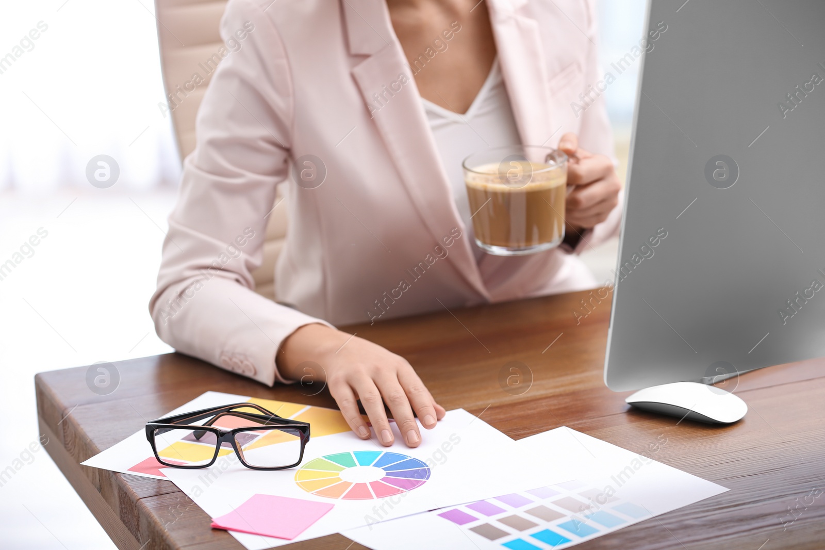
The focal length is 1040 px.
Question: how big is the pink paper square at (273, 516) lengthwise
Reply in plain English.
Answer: My estimate is 9 centimetres.

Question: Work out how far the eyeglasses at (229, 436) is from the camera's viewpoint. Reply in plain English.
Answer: Its depth is about 81 centimetres.

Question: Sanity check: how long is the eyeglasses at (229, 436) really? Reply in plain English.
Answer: around 13 centimetres

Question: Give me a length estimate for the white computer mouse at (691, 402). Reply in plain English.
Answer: I make the white computer mouse at (691, 402) about 10 centimetres.

